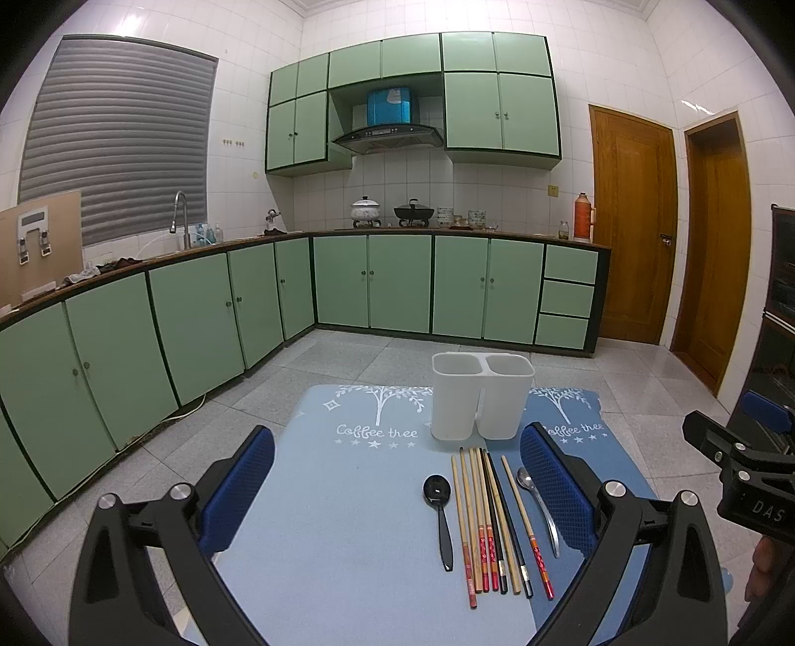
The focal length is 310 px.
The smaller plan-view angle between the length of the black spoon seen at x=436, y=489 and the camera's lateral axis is 86°.
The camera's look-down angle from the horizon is 19°.
